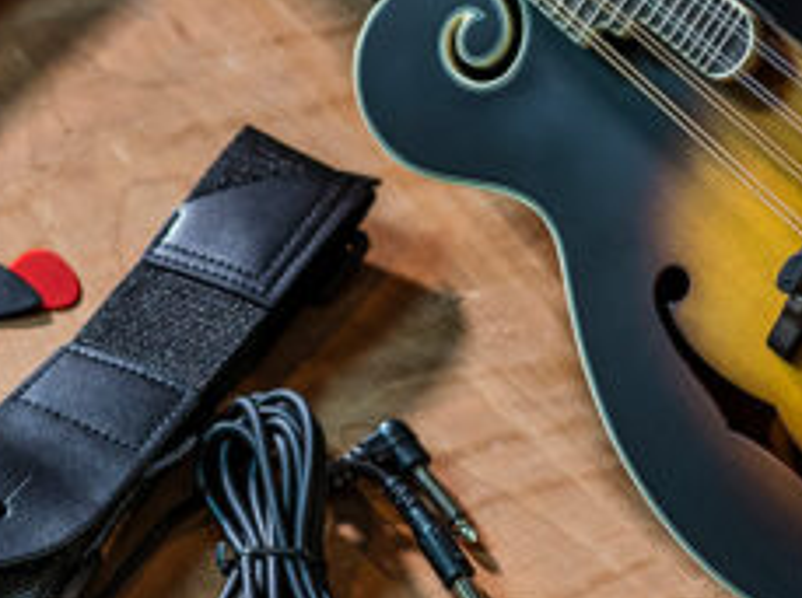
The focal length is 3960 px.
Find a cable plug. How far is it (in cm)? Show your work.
Location: (415, 470)
Edges: (372, 431), (478, 547)
Size in the image = √((478 − 372)² + (547 − 431)²) = 157 px
Actual size ≈ 6.0 cm
Distance from the camera = focal length × actual size ÷ size in the image = 3960 × 6.0 ÷ 157 = 151.3 cm
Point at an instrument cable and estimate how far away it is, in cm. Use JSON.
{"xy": [271, 582], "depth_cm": 146.7}
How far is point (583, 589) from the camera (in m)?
1.517
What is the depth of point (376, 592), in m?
1.514
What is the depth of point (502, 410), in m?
1.566
